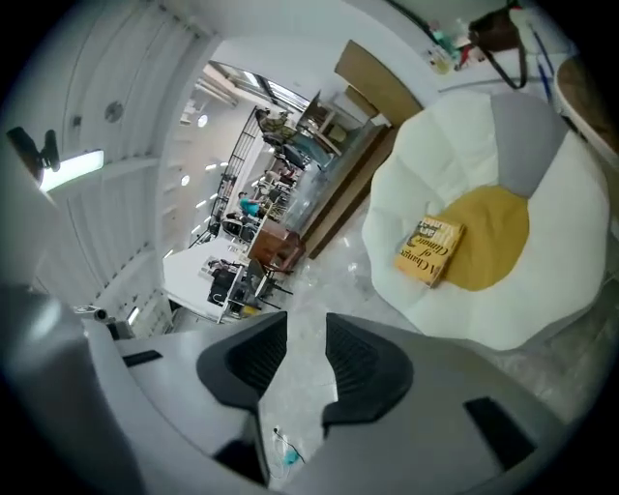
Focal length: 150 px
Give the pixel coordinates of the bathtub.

not found

